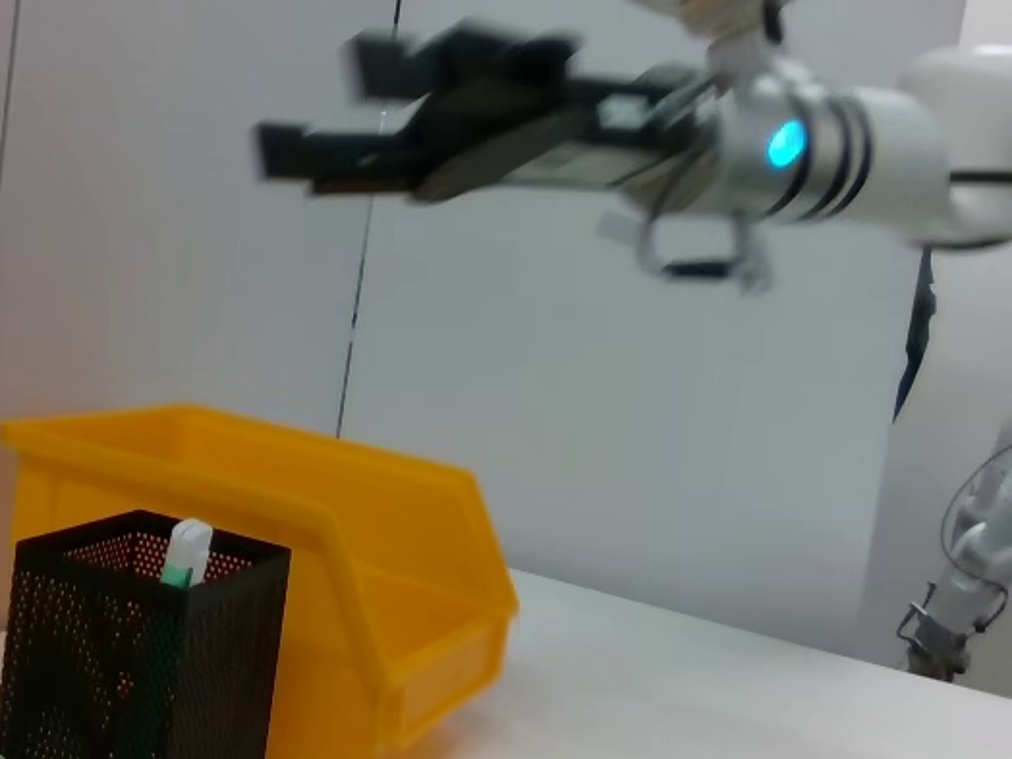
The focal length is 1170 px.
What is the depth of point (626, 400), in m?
0.88
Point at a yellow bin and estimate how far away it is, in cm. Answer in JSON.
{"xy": [400, 597], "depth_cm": 59.6}
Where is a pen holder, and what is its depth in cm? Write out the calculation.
Position in the image: (138, 680)
Edges: (5, 643), (274, 673)
Size in the image = sqrt((274 - 5)^2 + (673 - 643)^2) = 271 px
Actual size ≈ 9.7 cm
Depth = focal length * actual size / size in the image = 1170 * 9.7 / 271 = 41.9 cm
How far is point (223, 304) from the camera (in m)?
0.78
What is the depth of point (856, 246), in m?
0.83
